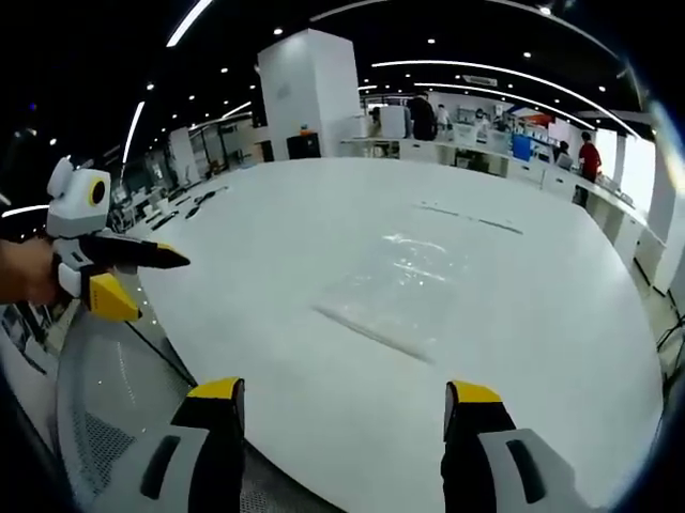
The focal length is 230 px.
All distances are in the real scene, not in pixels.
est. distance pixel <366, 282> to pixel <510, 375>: 23 centimetres.
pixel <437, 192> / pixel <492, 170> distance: 473 centimetres.
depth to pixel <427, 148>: 215 centimetres.
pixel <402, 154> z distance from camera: 235 centimetres.
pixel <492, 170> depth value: 373 centimetres.
